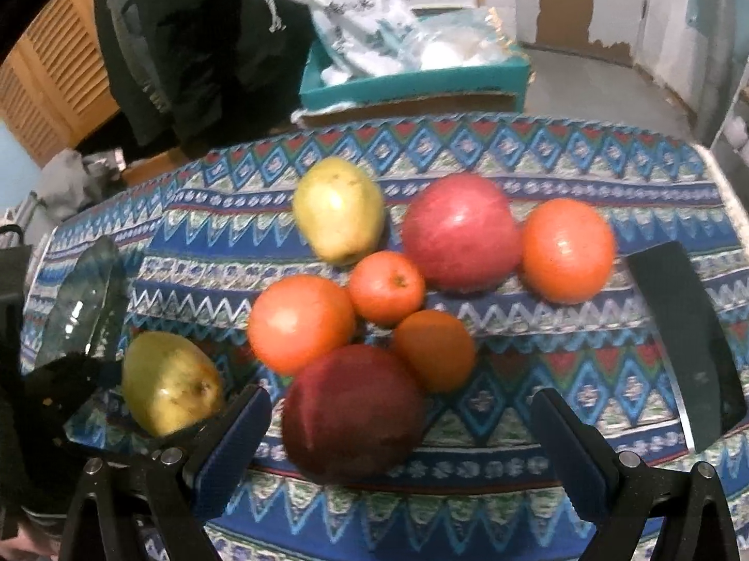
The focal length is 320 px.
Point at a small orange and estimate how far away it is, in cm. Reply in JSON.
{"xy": [432, 341], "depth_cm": 16.5}
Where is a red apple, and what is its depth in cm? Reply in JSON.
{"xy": [460, 232], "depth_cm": 16.1}
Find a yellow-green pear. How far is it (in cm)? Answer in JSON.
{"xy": [337, 204], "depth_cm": 18.7}
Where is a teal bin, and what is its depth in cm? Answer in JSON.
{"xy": [506, 78], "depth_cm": 37.2}
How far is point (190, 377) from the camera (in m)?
0.141
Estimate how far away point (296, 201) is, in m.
0.198
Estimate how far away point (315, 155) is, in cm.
27.1
